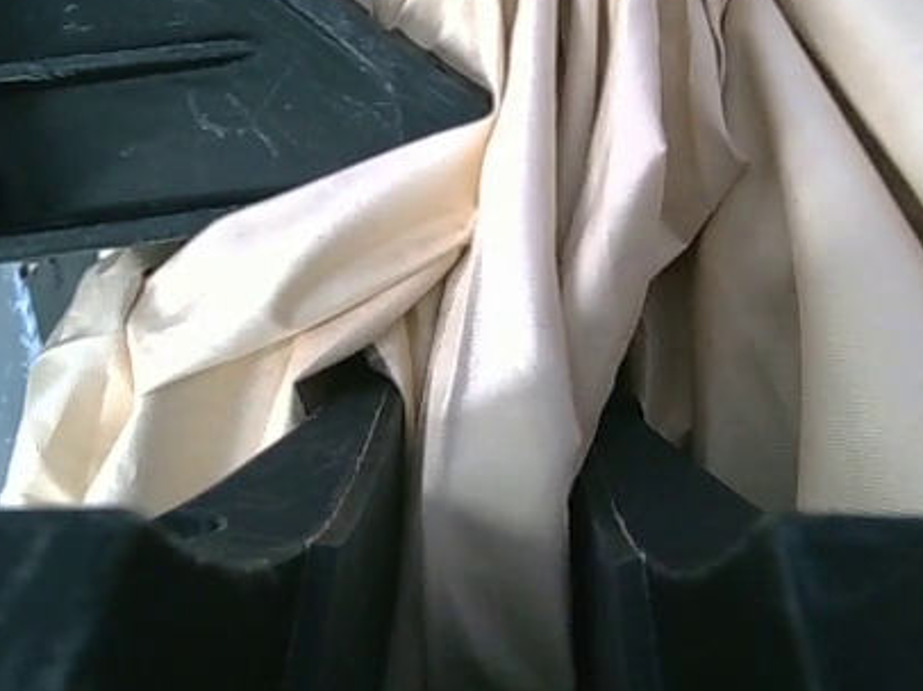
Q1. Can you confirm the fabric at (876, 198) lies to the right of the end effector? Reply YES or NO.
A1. YES

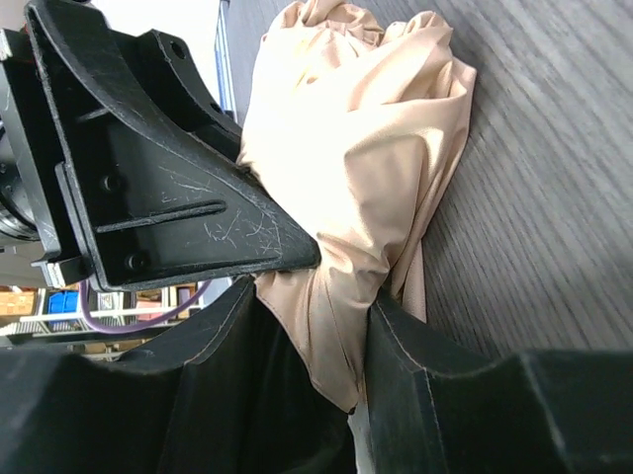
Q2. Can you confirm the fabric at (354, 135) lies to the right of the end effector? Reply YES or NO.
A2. YES

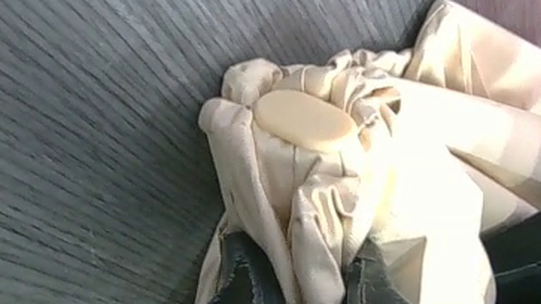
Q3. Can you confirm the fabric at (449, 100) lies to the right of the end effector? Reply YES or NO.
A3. YES

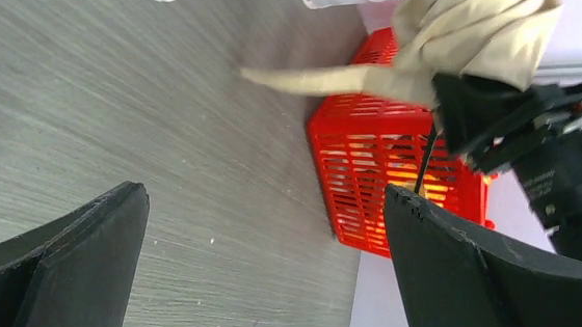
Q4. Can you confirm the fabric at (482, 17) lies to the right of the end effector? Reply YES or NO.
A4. YES

